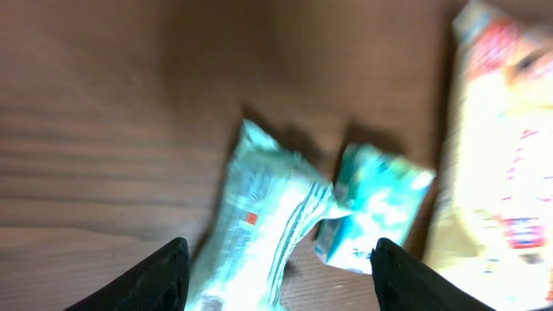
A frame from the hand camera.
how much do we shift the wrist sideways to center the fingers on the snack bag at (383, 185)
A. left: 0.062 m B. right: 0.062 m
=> B. right: 0.062 m
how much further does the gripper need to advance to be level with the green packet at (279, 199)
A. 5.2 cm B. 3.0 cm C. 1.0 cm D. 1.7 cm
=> A. 5.2 cm
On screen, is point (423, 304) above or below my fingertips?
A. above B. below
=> B. below
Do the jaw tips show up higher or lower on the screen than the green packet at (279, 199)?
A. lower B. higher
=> A. lower
